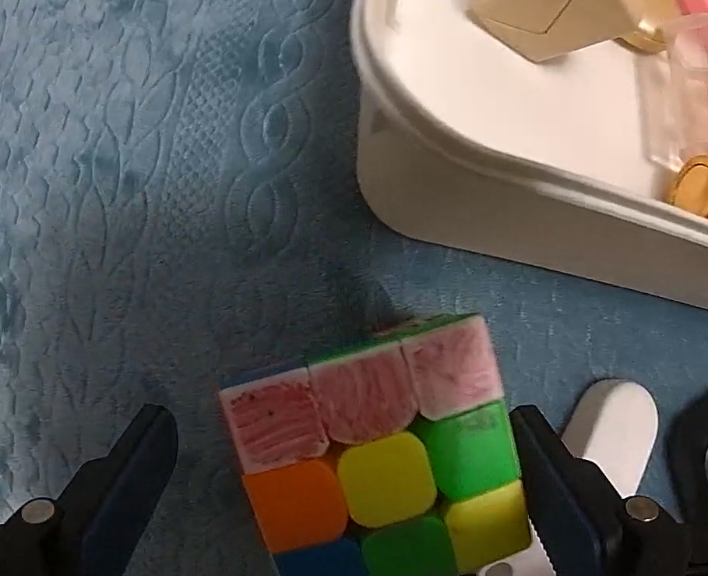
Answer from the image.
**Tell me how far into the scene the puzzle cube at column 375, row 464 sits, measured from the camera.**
From the lens, the puzzle cube at column 375, row 464 is about 0.086 meters away.

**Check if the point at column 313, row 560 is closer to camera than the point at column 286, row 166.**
Yes

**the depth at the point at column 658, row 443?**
The distance from the camera to the point at column 658, row 443 is 0.148 meters.

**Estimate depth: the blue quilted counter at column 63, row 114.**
Measured from the camera, the blue quilted counter at column 63, row 114 is 0.138 meters away.

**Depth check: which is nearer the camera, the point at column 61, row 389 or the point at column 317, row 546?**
For the point at column 61, row 389 versus the point at column 317, row 546, closer to the camera is the point at column 317, row 546.

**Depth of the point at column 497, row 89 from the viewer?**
The point at column 497, row 89 appears at a camera distance of 0.153 meters.

